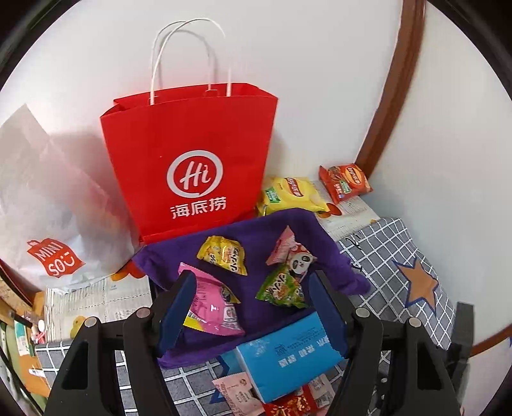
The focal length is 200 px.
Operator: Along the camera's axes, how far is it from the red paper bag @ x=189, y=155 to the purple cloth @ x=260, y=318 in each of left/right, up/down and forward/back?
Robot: 9.8 cm to the right, 24.2 cm down, 3.8 cm forward
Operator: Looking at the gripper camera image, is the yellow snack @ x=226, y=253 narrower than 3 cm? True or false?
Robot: false
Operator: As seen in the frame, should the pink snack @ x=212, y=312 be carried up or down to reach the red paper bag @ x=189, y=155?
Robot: up
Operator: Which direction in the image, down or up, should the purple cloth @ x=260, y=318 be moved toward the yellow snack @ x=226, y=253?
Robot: up
